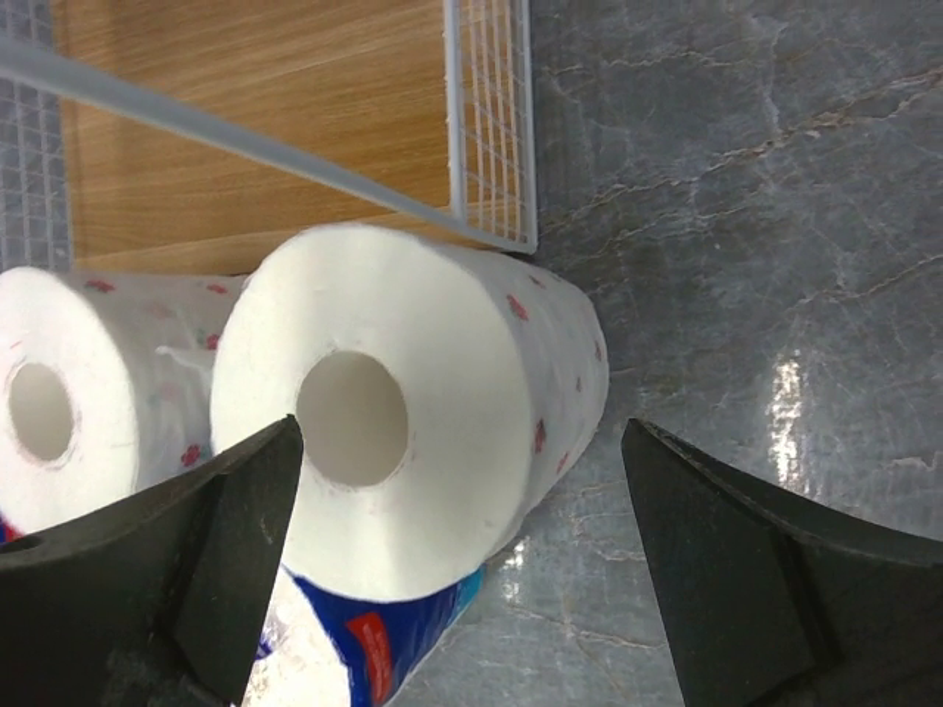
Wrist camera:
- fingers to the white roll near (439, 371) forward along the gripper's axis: 0.5 inches
